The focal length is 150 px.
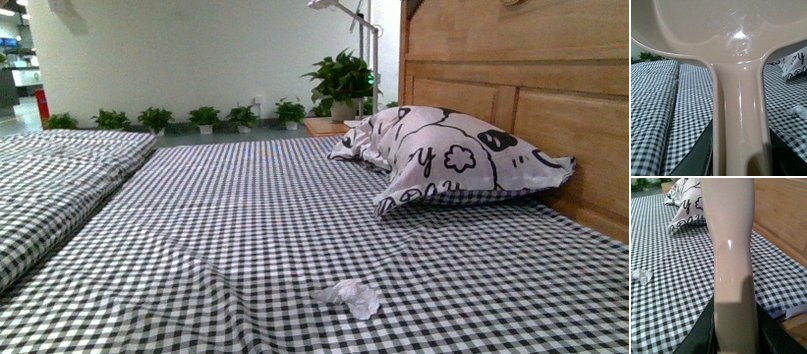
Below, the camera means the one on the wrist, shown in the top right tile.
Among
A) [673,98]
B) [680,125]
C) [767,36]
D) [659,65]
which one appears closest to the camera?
[767,36]

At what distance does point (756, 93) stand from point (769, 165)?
3.6cm

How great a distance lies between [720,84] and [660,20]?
14.3cm

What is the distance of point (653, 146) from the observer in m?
0.421

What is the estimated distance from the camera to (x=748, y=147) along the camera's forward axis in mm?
74

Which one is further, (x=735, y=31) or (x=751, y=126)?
(x=735, y=31)

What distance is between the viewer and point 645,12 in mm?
173

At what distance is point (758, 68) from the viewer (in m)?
0.080

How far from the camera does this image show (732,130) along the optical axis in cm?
7.9

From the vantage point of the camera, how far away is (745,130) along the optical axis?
0.254 feet

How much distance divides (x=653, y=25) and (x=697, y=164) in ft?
0.556

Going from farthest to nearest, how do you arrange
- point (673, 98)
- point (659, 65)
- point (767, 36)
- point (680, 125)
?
point (659, 65) → point (673, 98) → point (680, 125) → point (767, 36)

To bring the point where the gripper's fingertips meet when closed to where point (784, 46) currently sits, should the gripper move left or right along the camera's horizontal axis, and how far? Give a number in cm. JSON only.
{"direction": "right", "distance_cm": 2.4}

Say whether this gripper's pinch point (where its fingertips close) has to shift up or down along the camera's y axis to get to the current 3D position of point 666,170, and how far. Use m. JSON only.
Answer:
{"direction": "down", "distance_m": 0.214}

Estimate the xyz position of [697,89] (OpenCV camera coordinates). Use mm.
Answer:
(-133, 8, 900)

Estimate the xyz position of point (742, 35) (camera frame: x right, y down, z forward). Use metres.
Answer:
(0.025, -0.056, 0.155)

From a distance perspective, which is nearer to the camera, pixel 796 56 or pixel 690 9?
pixel 690 9

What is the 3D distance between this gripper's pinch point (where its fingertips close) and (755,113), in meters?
0.026

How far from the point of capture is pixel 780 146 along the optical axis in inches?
2.77

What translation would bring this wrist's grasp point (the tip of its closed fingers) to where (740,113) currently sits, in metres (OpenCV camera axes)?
(0.000, -0.008, -0.019)

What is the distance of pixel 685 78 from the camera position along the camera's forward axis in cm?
108.6

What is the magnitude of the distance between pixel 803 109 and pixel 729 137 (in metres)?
0.602

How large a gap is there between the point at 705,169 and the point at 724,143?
0.63 inches

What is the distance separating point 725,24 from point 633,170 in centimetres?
38.7

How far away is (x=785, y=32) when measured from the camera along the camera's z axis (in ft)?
0.477

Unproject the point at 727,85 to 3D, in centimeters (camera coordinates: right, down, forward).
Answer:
(0.5, -0.2, 9.1)

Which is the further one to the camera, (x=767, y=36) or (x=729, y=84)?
(x=767, y=36)
